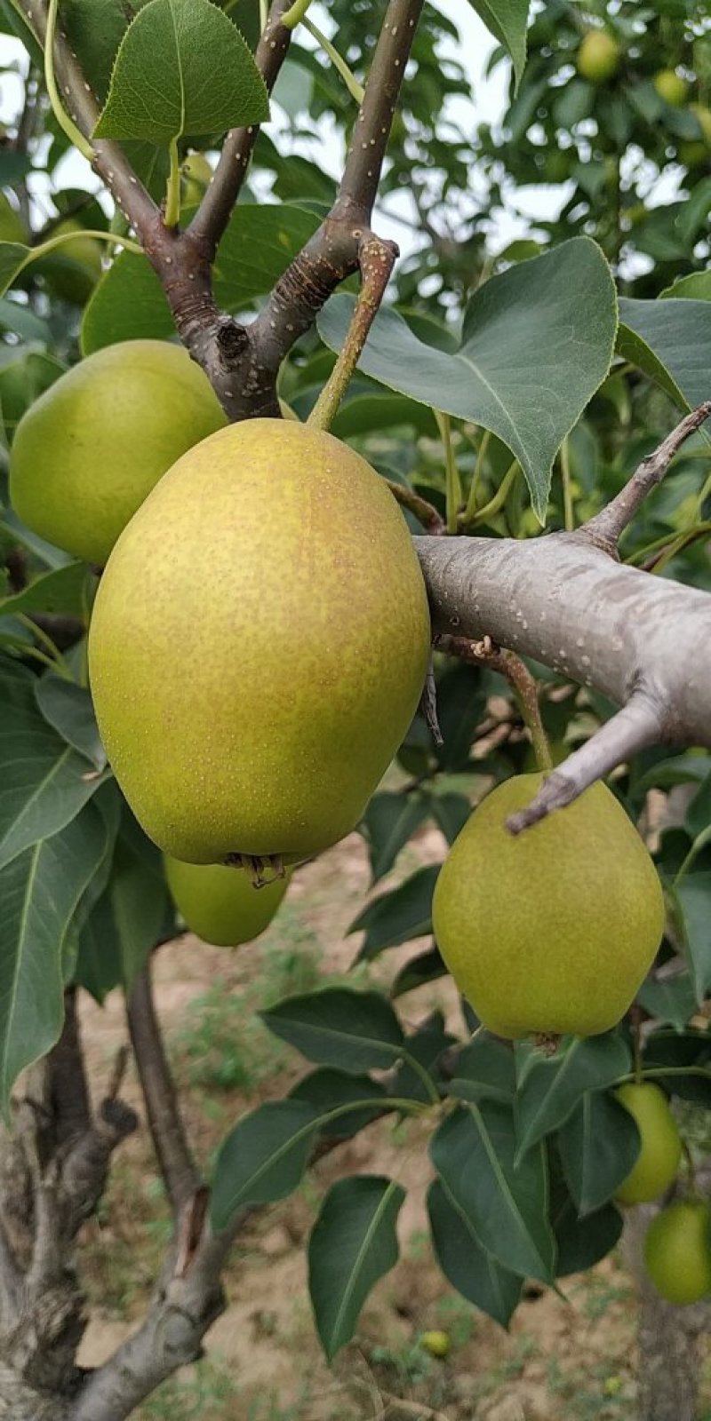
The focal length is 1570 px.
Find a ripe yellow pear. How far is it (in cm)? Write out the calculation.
Pixel: (260, 646)
Opposite edges: (222, 859), (295, 424)
Span in the image = sqrt((295 - 222)^2 + (859 - 424)^2) = 441 px
True span ≈ 10.3 cm
Depth = focal length * true span / span in the image = 1570 * 10.3 / 441 = 36.7 cm
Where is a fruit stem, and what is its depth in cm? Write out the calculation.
Pixel: (359, 326)
Opposite edges: (322, 428), (384, 242)
Span in the image = sqrt((384 - 322)^2 + (428 - 242)^2) = 196 px
True span ≈ 4.9 cm
Depth = focal length * true span / span in the image = 1570 * 4.9 / 196 = 39.3 cm
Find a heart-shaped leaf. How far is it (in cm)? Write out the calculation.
Pixel: (508, 354)
Opposite edges: (331, 348), (613, 337)
Span in the image = sqrt((613 - 331)^2 + (348 - 337)^2) = 282 px
True span ≈ 7.5 cm
Depth = focal length * true span / span in the image = 1570 * 7.5 / 282 = 41.8 cm
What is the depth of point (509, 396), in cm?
40.2
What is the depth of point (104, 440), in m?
0.51
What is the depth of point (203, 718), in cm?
35.9
